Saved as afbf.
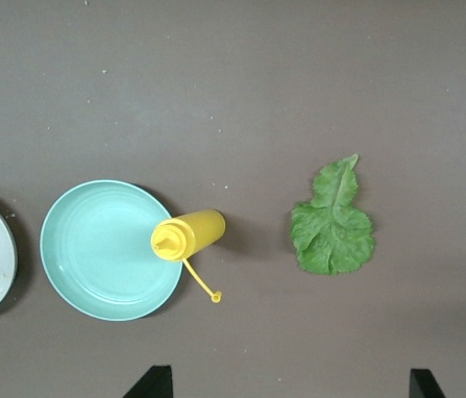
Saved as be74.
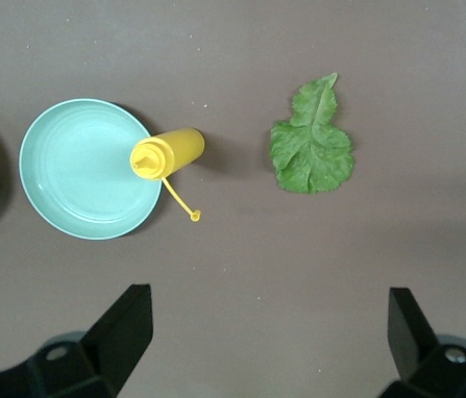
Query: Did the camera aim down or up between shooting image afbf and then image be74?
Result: Down.
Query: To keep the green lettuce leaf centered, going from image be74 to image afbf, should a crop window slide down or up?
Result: Down.
